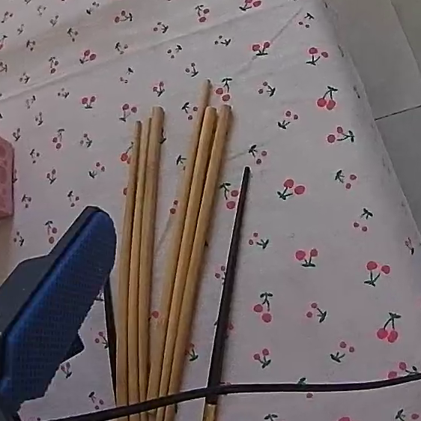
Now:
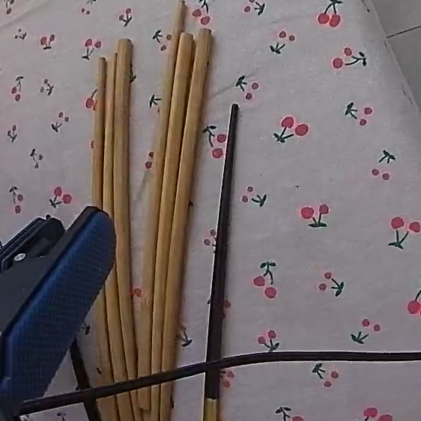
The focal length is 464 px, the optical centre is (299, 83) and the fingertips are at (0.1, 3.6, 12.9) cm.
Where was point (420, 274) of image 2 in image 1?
[389, 307]
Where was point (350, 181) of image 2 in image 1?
[336, 232]
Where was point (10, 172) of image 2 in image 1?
[47, 208]
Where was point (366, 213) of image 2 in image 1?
[347, 258]
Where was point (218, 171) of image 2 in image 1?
[230, 219]
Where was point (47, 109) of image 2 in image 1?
[85, 159]
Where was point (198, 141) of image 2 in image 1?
[216, 194]
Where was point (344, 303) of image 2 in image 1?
[326, 328]
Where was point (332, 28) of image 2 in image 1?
[328, 110]
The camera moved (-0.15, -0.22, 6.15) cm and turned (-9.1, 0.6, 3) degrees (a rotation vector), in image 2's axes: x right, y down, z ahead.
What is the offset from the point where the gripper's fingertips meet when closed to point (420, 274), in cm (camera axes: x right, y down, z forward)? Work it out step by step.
Same point in image 1: (389, 307)
Lens distortion: too large to triangulate
Depth by eye ≈ 19.8 cm
Right of the camera ≈ 5.7 cm
Down from the camera ≈ 8.9 cm
From the fingertips = (right, down, depth) − fingertips = (5.7, 8.9, 19.8) − (0.1, 3.6, 12.9) = (5.6, 5.3, 6.9) cm
Between the fingers? no
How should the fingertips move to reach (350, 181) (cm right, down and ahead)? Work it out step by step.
Same point in image 1: (336, 232)
Lens distortion: too large to triangulate
Depth by eye ≈ 21.8 cm
Right of the camera = (x − centre x) × depth / focal length = (350 − 299) × 21.8 / 464 = 2.4 cm
Down from the camera = (y − centre y) × depth / focal length = (181 − 83) × 21.8 / 464 = 4.6 cm
From the fingertips = (right, down, depth) − fingertips = (2.4, 4.6, 21.8) − (0.1, 3.6, 12.9) = (2.3, 1.0, 8.9) cm
Between the fingers? no
